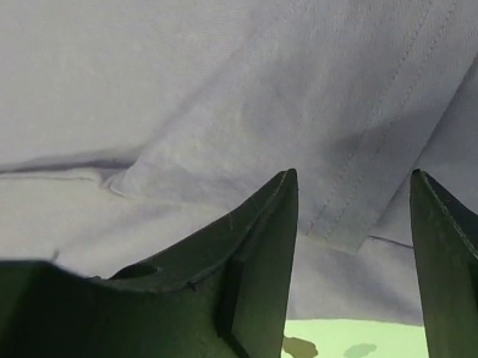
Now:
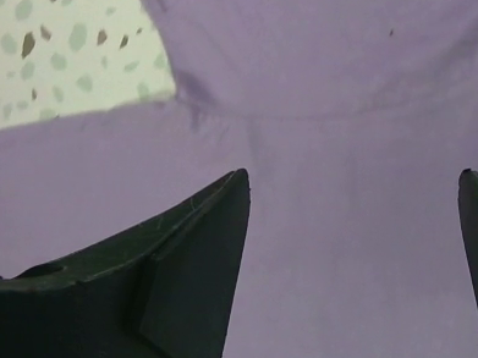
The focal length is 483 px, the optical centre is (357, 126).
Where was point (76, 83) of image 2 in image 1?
out of view
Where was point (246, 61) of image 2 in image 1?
out of view
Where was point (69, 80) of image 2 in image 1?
out of view
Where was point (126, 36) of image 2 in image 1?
out of view
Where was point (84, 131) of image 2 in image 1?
out of view
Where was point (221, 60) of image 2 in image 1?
out of view
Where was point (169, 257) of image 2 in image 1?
on the gripper
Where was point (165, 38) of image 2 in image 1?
out of view
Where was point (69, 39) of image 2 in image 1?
out of view
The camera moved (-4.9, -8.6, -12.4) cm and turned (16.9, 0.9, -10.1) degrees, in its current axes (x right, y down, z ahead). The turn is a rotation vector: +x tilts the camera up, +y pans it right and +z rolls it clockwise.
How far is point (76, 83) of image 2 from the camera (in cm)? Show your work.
Same point in image 1: out of view, so can't triangulate
Depth ≈ 35.6 cm
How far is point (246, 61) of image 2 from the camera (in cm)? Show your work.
Same point in image 1: out of view, so can't triangulate
Depth ≈ 31.5 cm
